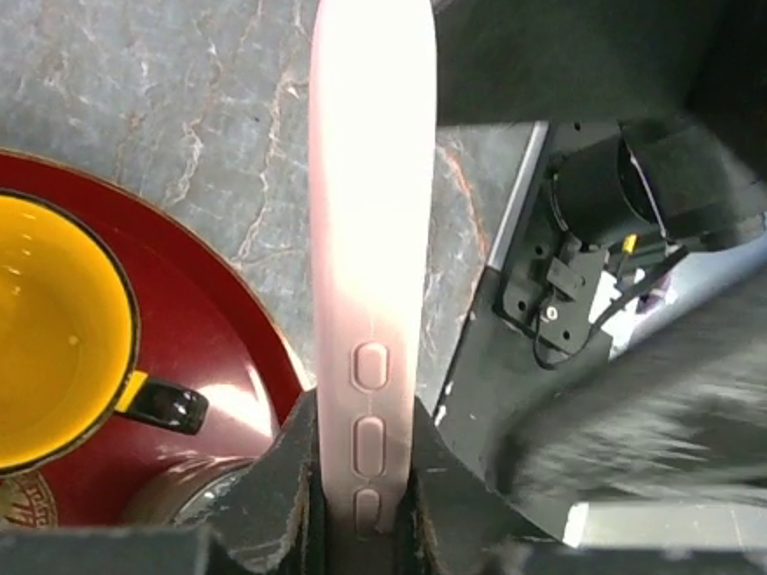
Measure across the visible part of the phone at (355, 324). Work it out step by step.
True span: about 1.2 cm
Endpoints: (315, 324), (420, 324)
Apparent span = 420 - 315 = 105 px
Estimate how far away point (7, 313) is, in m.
0.277
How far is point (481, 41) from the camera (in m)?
0.134
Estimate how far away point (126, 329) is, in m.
0.226
